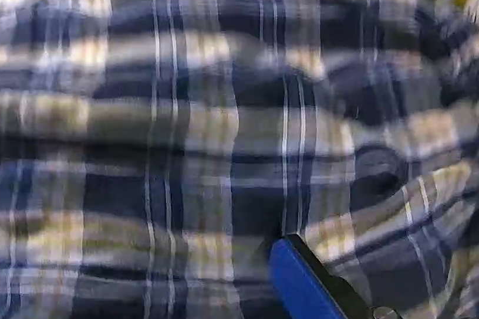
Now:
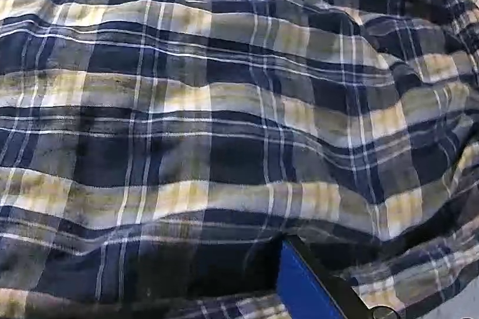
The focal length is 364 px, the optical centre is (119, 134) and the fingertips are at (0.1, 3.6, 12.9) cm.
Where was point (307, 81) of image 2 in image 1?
[226, 195]
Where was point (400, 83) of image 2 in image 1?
[369, 182]
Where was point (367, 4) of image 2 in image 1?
[331, 41]
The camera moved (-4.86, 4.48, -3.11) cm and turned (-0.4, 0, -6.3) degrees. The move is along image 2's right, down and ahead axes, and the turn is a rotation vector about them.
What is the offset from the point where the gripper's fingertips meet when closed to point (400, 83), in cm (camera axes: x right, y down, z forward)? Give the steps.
Match in image 1: (369, 182)
Lens distortion: too large to triangulate
Depth ≈ 12.5 cm
Right of the camera ≈ 12.5 cm
Down from the camera ≈ -2.3 cm
From the fingertips = (right, down, depth) - fingertips = (12.5, -2.3, 12.5) - (0.1, 3.6, 12.9) = (12.4, -5.9, -0.4) cm
Would the fingertips close on that exact spot? no
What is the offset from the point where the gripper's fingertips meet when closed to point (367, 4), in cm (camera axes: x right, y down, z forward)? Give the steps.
Match in image 1: (331, 41)
Lens distortion: too large to triangulate
Depth ≈ 16.4 cm
Right of the camera ≈ 14.3 cm
Down from the camera ≈ -7.5 cm
From the fingertips = (right, down, depth) - fingertips = (14.3, -7.5, 16.4) - (0.1, 3.6, 12.9) = (14.2, -11.1, 3.5) cm
Would the fingertips close on that exact spot? no
